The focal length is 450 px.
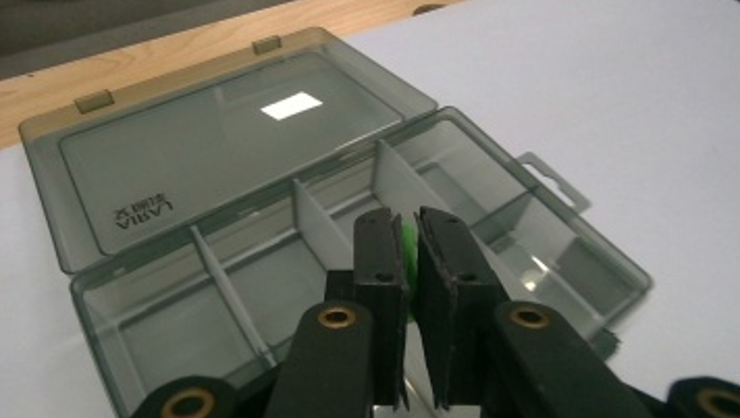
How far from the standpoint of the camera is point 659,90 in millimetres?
341

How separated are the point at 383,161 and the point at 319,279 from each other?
67 mm

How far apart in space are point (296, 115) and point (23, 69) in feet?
4.69

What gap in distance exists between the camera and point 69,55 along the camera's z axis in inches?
52.63

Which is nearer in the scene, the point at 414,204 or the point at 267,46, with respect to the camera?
the point at 414,204

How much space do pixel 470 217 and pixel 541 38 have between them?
200 mm

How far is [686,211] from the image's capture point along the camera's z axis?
271mm

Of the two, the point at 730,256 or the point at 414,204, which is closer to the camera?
the point at 414,204

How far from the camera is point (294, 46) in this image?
32.0 centimetres

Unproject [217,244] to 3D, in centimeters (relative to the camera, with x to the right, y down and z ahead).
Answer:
(-7.6, 1.8, 22.3)

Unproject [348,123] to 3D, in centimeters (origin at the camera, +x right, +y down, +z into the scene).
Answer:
(-1.3, -5.1, 27.5)

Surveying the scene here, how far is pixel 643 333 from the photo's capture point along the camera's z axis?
219 mm

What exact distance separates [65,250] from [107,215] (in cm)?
2.7

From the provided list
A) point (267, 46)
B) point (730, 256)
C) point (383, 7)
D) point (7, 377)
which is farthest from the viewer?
point (383, 7)

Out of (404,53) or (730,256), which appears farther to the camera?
(404,53)

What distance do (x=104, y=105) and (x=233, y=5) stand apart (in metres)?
1.48

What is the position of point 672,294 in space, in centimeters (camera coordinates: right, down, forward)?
(15.6, 4.4, 23.5)

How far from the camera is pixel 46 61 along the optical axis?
1.31 metres

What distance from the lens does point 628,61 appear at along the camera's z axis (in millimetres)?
359

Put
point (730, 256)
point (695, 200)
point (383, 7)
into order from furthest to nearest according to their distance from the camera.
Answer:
point (383, 7), point (695, 200), point (730, 256)

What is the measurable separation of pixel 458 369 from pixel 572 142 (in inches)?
10.16

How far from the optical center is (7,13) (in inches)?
56.43

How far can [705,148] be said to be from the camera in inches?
12.03
